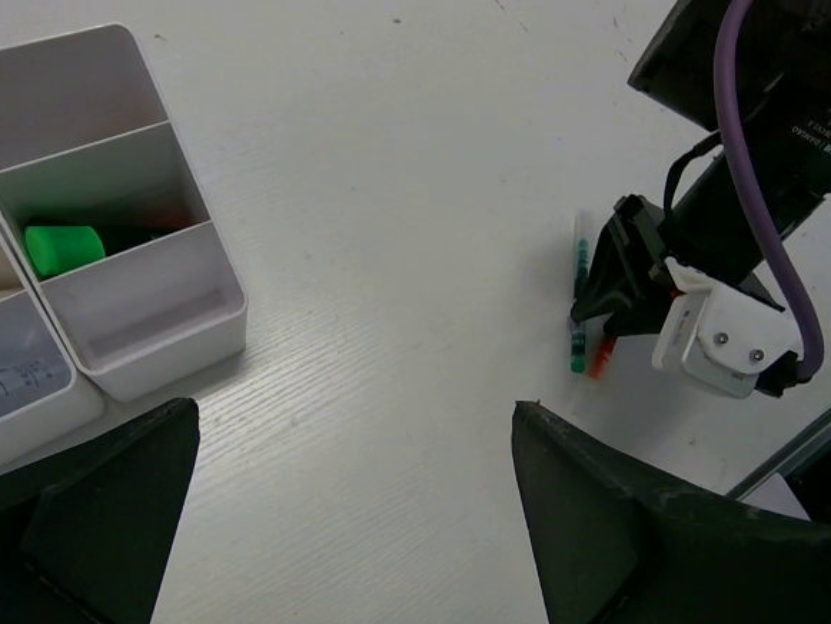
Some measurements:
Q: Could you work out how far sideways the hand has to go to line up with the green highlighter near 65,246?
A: Estimate: 15.2 centimetres left.
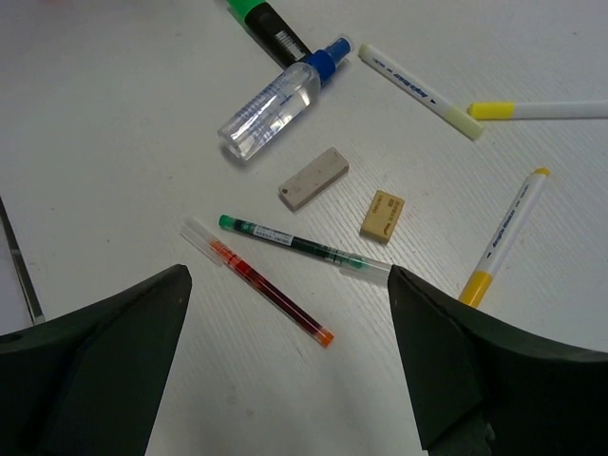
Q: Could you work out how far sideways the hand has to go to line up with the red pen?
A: Estimate: 1.8 centimetres left.
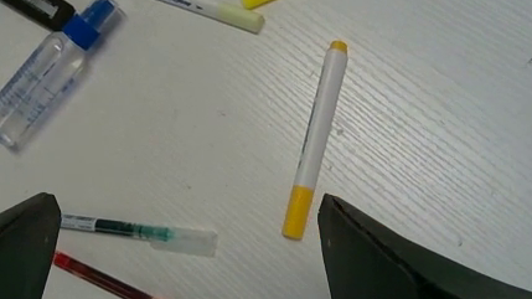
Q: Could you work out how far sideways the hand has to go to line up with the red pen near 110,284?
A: Estimate: 5.9 centimetres left.
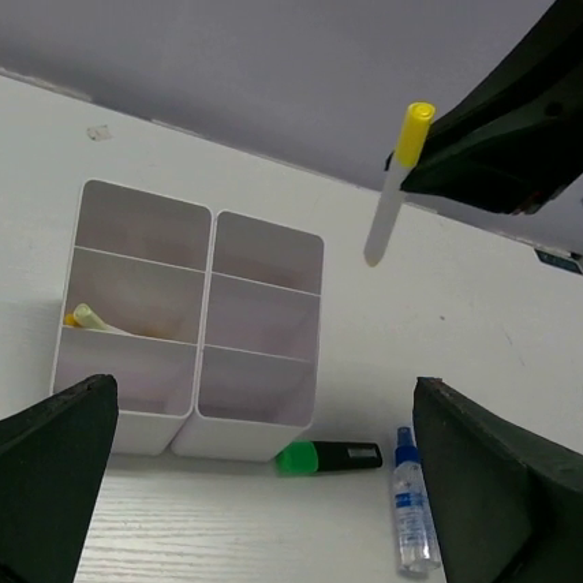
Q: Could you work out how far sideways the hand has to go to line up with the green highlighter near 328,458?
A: Estimate: 4.5 centimetres right.
